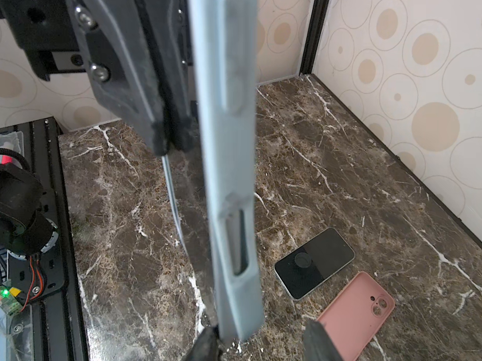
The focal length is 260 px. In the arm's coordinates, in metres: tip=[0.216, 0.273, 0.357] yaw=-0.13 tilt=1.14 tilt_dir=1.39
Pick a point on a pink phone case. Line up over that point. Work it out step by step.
Pink phone case: at (355, 317)
Spot straight below the gripper: (259, 337)
Offset right in the picture: about 0.194 m
Offset up in the picture: about 0.091 m
Picture right, in the arm's axes = (cos(yaw), sin(yaw)) = (cos(-0.13), sin(-0.13)) = (0.992, -0.130)
Picture up, in the arm's axes = (-sin(yaw), cos(yaw)) = (0.130, 0.992)
Move = offset right * picture right + offset up * picture up = 0.194 * (0.992, -0.130) + 0.091 * (0.130, 0.992) = (0.204, 0.065) m
Goal = tip + move = (0.216, 0.273) + (0.204, 0.065) = (0.420, 0.338) m
Distance to move = sqrt(0.204^2 + 0.065^2) = 0.214 m
Lined up before the move (within 0.02 m)? 0.214 >= 0.02, so no
